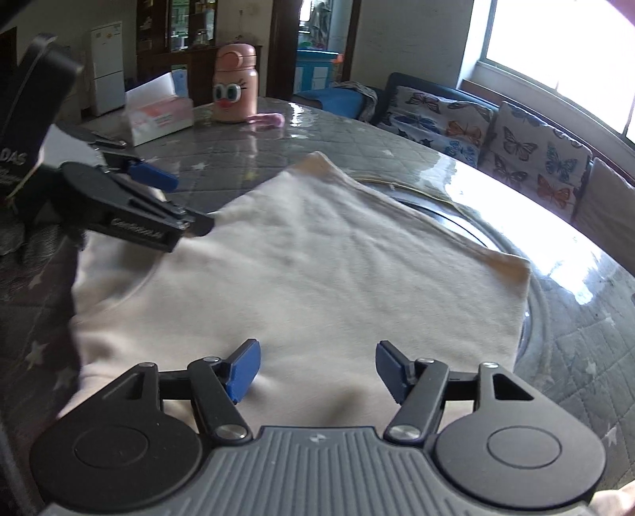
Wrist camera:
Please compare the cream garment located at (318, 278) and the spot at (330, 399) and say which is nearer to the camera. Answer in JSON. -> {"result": "spot at (330, 399)"}
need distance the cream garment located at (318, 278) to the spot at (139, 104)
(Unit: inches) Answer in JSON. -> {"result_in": 17.6}
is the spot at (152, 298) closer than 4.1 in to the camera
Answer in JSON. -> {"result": false}
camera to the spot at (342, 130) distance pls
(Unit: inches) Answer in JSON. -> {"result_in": 19.2}
